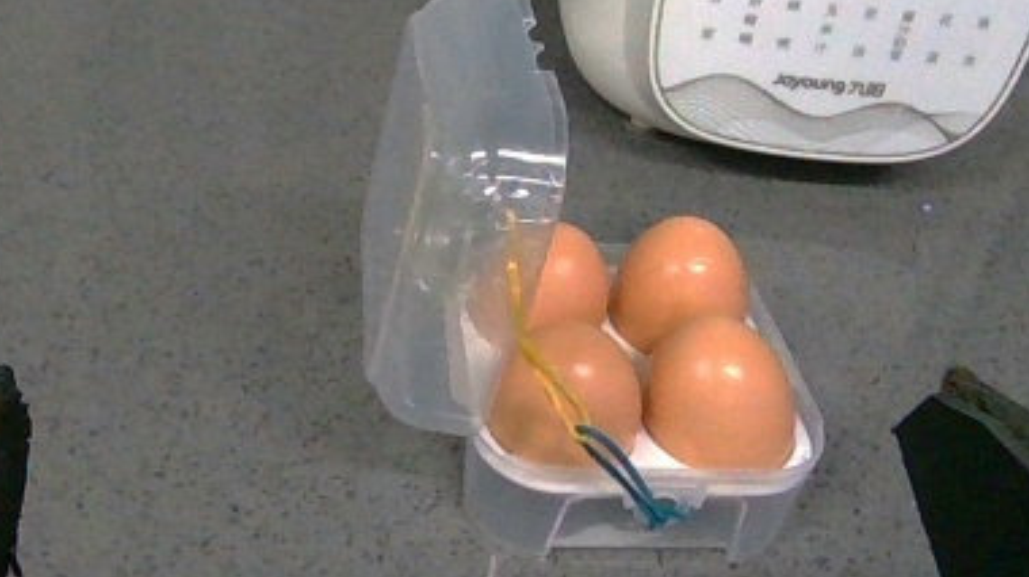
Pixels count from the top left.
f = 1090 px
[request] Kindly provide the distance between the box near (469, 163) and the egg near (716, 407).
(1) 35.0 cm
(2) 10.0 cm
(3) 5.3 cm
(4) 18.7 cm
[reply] (2)
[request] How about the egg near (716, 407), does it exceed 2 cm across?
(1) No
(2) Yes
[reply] (2)
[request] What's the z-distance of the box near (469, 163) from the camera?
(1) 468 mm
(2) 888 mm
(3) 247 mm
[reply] (3)
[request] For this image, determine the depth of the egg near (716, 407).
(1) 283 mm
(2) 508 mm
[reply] (1)
